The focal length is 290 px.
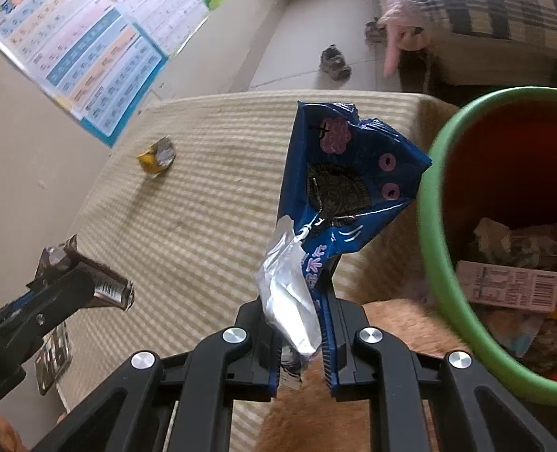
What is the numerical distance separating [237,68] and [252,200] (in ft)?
3.791

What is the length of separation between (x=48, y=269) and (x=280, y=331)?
13.2cm

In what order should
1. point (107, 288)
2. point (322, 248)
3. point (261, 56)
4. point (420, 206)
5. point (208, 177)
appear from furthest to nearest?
point (261, 56), point (208, 177), point (420, 206), point (107, 288), point (322, 248)

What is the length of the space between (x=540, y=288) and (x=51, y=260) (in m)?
0.369

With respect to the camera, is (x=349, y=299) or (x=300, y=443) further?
(x=349, y=299)

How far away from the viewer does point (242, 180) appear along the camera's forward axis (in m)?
0.300

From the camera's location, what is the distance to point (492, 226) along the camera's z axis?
0.265m

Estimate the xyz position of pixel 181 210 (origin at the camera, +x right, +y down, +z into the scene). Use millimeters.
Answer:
(-113, -18, 329)

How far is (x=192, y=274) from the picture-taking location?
0.279 m

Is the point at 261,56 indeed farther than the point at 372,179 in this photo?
Yes

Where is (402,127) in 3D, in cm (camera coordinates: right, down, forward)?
(11.1, -8.8, 23.7)

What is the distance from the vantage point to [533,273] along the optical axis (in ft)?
0.630

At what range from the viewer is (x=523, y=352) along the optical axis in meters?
0.192

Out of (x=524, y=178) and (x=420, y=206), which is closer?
(x=420, y=206)

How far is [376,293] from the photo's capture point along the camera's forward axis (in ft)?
0.713

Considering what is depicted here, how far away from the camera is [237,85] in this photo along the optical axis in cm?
120.0

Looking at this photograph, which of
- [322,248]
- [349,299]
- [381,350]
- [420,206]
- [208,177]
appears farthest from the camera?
[208,177]

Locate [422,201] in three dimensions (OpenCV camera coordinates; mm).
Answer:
(93, -15, 174)

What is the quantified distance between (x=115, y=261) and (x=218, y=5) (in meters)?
1.254

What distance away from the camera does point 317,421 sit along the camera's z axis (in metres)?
0.122

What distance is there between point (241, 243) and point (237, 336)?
0.186 meters

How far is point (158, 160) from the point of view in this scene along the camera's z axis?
1.209ft

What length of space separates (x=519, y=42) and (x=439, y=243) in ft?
1.105
